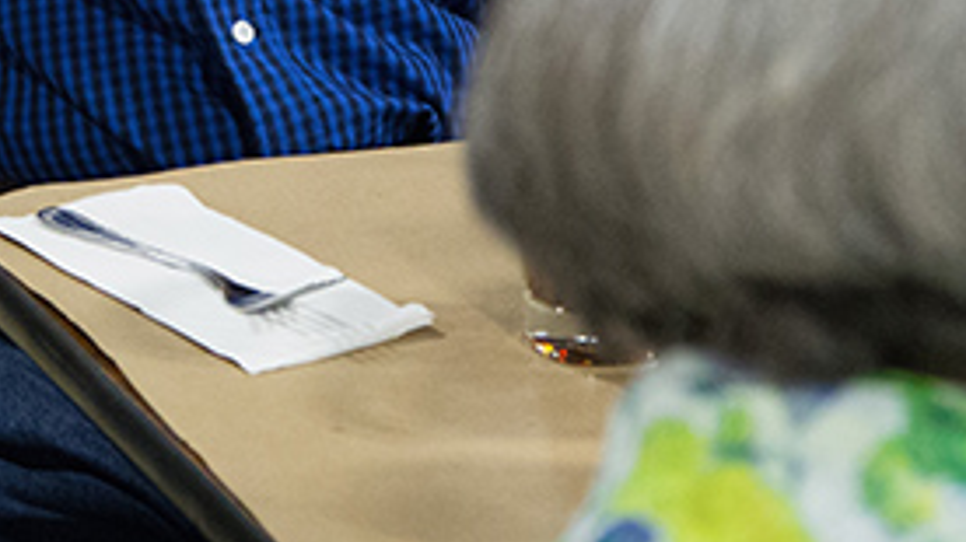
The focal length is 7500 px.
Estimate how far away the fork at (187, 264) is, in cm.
293.4
